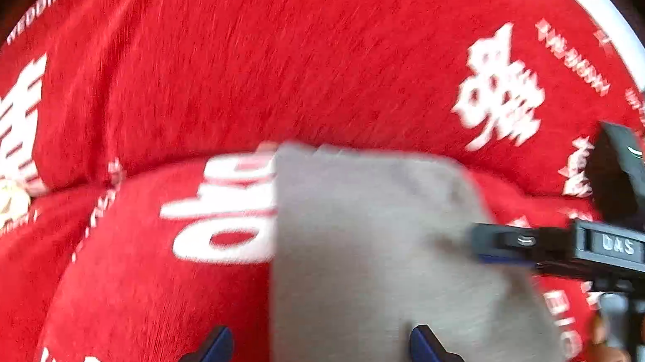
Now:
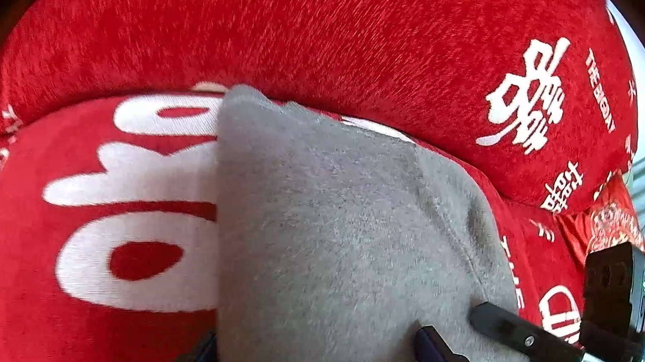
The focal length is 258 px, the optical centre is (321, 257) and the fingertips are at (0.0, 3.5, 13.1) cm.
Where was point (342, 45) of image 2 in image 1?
[338, 103]
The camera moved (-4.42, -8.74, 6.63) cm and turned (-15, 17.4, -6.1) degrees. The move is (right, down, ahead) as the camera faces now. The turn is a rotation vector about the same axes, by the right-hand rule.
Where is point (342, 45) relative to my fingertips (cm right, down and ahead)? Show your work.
Same point in image 1: (338, 103)
Lens distortion: significant, but it mostly cancels in the depth
Corrected for the turn = (338, 103) rotated by (15, -17.4, 6.1) degrees = (278, -14)
Shift in x = 278 - 342 = -64 px
Pixels from centre = 278 - 321 = -43 px
Depth = (focal length * move right - pixels from centre * move ahead) / shift = (258 * (-4.42) - (-43) * 6.63) / (-64) = (-1140.36 - (-285.09)) / (-64) = -855.27 / (-64) = 13.4 cm
Right of the camera ~ 1.5 cm
Down from the camera ~ -14.9 cm
Offset = (right, down, depth) - fingertips = (1.5, -14.9, 13.4) - (0.0, 3.5, 13.1) = (1.5, -18.4, 0.3) cm
Would the fingertips close on that exact spot? no
